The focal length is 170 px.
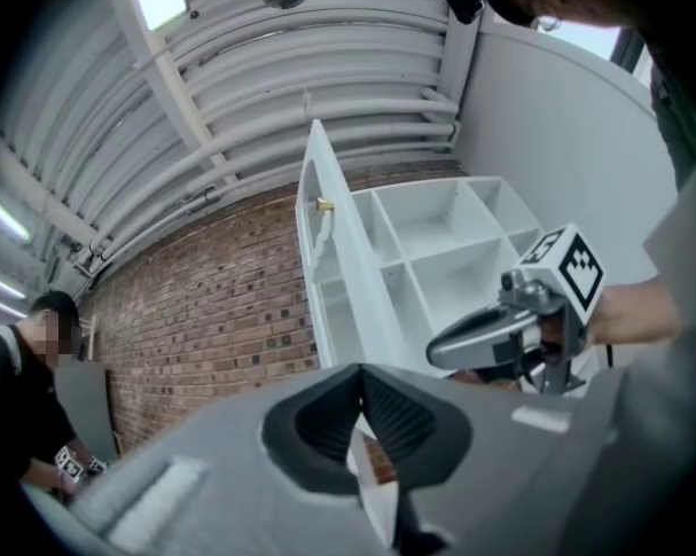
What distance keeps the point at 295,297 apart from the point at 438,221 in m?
0.82

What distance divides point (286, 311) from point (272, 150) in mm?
935

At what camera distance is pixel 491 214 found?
535 millimetres

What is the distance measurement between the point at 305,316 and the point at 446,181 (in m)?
0.86

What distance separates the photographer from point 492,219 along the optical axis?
20.69 inches

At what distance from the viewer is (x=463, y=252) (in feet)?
1.75

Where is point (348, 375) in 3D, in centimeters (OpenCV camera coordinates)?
(0.0, 5.9, 9.5)

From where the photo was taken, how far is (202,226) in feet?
3.46

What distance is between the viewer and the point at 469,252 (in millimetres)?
549

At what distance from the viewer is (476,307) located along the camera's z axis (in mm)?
635

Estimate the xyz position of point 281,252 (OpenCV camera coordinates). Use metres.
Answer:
(-0.359, -0.137, 0.896)

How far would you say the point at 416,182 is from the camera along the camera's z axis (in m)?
0.61

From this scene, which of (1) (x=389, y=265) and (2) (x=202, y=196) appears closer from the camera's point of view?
(1) (x=389, y=265)

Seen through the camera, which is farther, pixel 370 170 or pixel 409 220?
pixel 370 170

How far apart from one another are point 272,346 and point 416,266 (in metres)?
0.69

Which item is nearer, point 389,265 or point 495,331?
point 495,331

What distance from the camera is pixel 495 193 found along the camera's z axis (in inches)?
26.63

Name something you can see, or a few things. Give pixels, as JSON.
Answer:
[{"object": "door knob", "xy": [321, 204]}]
